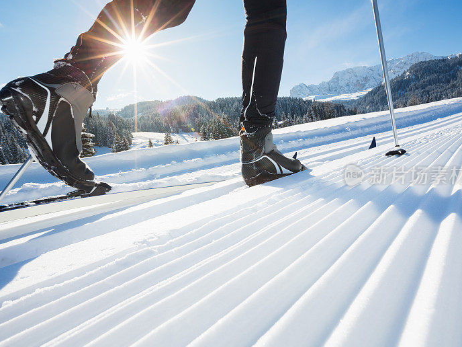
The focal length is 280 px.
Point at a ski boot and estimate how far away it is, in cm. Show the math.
Pixel: (54, 121)
Edges: (35, 75), (86, 192)
Size in pixels = √((86 - 35)² + (192 - 75)²) = 128 px
Physical size ≈ 26.3 cm
Depth = focal length × physical size / size in pixels = 280 × 26.3 / 128 = 57.5 cm
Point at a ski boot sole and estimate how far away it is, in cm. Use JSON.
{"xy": [38, 140], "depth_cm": 58.0}
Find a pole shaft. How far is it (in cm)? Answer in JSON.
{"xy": [13, 181], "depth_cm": 59.9}
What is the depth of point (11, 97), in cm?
57.5
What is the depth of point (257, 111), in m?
0.596
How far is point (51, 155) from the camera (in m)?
0.583
